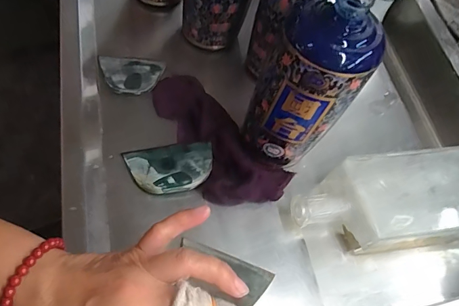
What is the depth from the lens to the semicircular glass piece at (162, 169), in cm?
40.6
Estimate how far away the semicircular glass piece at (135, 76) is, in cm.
46.8
